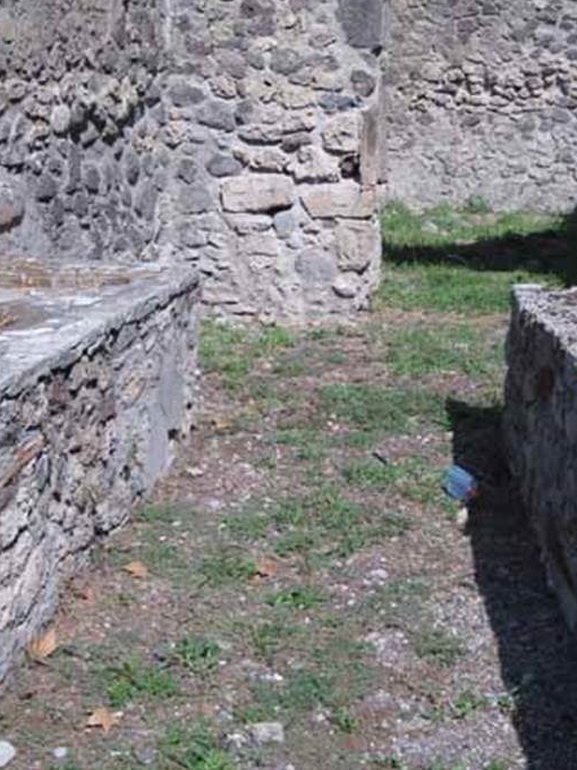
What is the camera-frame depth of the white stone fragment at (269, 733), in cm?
315.4
